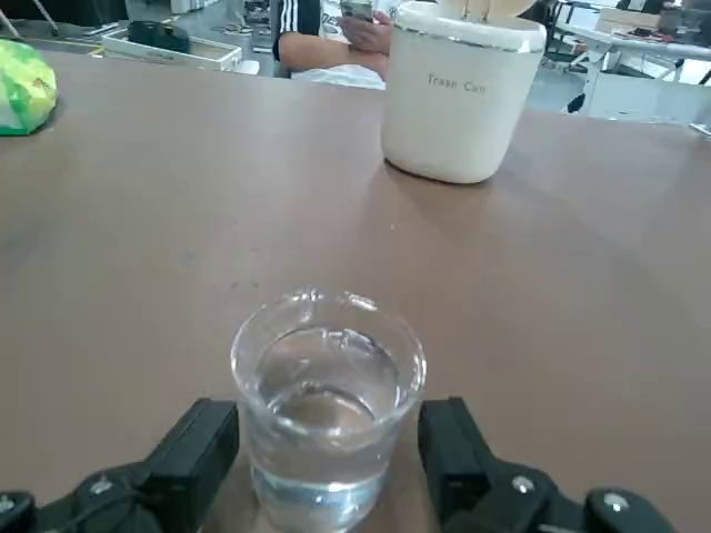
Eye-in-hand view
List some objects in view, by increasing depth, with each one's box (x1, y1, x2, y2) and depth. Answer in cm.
- white trash can: [381, 2, 545, 183]; 35.2 cm
- green plastic package: [0, 40, 58, 135]; 39.5 cm
- white tray: [102, 29, 242, 72]; 160.4 cm
- white desk: [557, 23, 711, 124]; 215.1 cm

